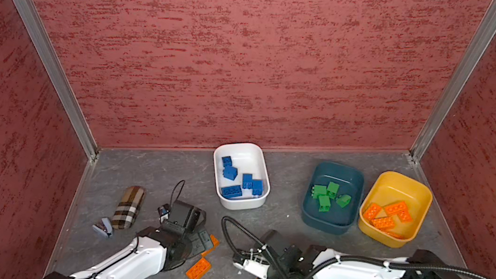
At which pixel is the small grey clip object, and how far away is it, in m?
(104, 228), 1.009 m
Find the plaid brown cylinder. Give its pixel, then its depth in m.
(135, 195), 1.068 m
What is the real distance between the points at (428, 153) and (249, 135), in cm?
64.2
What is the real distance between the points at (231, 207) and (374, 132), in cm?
58.6
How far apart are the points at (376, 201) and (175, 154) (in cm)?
70.9
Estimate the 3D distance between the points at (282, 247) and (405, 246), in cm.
47.3
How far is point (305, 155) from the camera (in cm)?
122.8
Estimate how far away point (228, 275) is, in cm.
94.3
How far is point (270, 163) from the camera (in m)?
1.202
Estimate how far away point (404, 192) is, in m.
1.107
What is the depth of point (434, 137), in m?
1.177
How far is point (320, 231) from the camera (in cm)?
102.5
